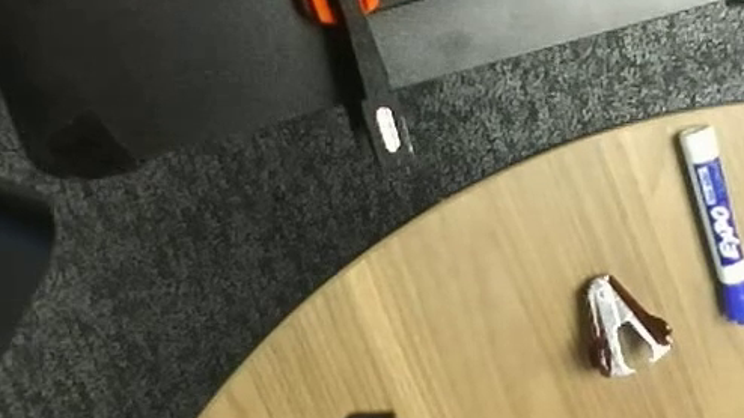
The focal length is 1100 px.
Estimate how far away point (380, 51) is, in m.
0.52
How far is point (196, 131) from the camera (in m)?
0.52
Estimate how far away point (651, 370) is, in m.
0.66
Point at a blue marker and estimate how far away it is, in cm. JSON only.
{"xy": [696, 137], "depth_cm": 62.9}
